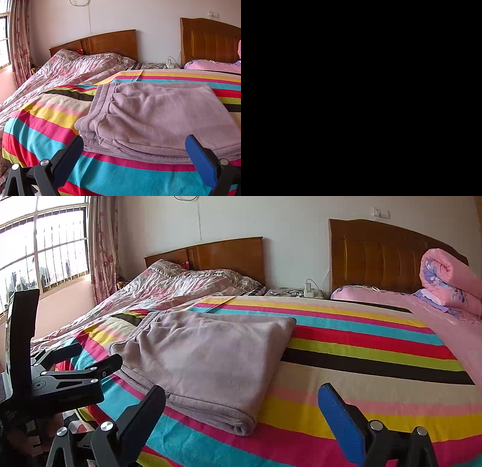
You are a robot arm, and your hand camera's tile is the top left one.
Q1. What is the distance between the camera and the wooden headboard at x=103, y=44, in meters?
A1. 1.617 meters

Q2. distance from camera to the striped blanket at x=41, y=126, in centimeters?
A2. 29.2 centimeters

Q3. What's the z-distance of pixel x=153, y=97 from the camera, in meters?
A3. 0.266 meters

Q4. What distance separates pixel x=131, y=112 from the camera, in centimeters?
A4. 24.0 centimeters

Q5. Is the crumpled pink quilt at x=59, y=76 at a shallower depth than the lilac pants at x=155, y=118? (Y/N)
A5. N

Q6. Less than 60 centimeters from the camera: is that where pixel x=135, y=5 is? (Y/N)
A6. N

